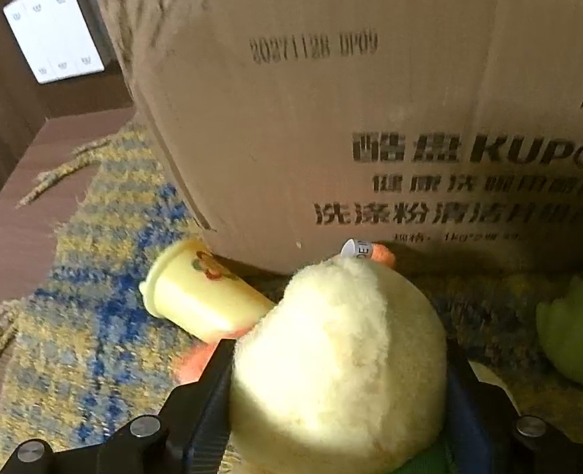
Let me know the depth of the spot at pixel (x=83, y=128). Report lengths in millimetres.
Estimated at 322 millimetres.
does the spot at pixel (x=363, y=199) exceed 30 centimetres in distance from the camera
No
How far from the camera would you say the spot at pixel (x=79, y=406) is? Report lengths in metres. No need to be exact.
About 0.17 metres from the camera.
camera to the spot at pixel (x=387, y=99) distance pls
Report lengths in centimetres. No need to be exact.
10 centimetres, roughly.
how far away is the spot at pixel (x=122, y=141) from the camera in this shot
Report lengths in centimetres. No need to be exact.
Maybe 28 centimetres.
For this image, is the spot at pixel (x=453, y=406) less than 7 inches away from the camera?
Yes
